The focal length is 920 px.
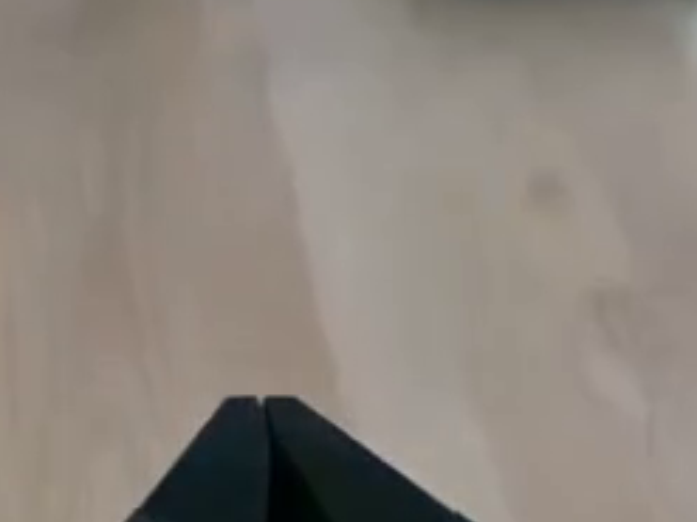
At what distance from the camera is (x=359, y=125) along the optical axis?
444 millimetres

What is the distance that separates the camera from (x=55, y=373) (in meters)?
0.31

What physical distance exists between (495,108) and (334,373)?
0.19 m

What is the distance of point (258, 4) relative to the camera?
1.692ft

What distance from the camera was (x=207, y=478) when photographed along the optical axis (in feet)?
0.26

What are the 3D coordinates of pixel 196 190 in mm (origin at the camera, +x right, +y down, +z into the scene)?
(-67, -31, 395)

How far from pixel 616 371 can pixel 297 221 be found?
0.14 meters

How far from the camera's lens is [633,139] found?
46.0cm

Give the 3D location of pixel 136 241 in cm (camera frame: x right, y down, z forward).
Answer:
(-8.7, -0.8, 36.8)

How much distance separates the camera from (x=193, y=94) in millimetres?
446

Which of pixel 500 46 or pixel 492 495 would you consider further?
pixel 500 46

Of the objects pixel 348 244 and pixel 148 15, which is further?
pixel 148 15

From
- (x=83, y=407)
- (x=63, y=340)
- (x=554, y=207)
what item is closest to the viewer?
(x=83, y=407)

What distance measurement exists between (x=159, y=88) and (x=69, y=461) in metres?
0.22

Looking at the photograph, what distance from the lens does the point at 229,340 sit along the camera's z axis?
1.108 ft

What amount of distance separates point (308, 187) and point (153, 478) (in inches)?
6.33

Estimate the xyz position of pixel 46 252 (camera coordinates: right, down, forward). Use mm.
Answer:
(-122, -4, 356)

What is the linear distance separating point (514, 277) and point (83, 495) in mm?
192

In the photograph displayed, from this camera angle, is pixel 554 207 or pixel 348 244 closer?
pixel 348 244

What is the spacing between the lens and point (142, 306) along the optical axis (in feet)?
1.12

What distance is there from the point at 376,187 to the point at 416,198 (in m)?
0.02

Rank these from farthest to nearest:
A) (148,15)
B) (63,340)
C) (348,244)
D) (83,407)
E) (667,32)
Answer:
(667,32) > (148,15) > (348,244) > (63,340) > (83,407)

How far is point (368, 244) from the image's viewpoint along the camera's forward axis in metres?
0.39
